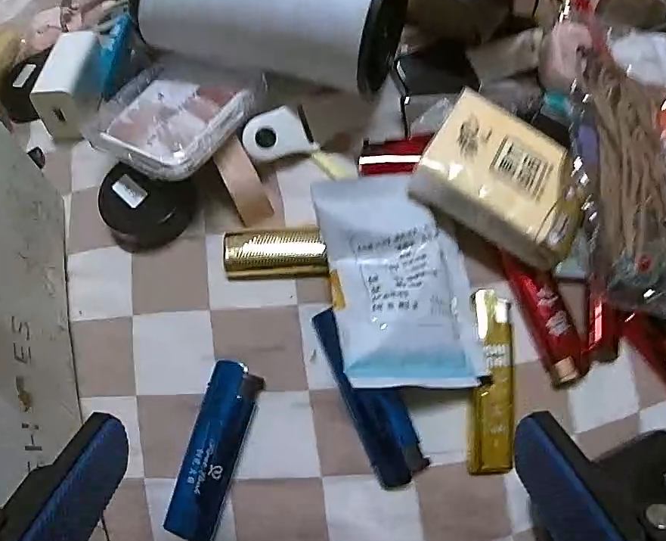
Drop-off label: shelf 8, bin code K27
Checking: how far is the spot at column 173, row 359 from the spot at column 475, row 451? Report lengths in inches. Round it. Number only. 5
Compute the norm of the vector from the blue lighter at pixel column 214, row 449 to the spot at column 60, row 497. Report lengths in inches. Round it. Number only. 4
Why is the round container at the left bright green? It isn't green; the round container is black, with a small white label on top.
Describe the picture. A gripper's two jaws reach over a checkered surface cluttered with blue, gold and red lighter-like items, a pale packet, a cream box and other small things.
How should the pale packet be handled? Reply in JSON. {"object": "pale packet", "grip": "pinch gently by an edge", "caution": "avoid squeezing or tearing it"}
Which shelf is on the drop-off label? The label says shelf 8.
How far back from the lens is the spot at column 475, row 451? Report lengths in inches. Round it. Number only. 7
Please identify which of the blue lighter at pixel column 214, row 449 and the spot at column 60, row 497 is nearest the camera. spot at column 60, row 497
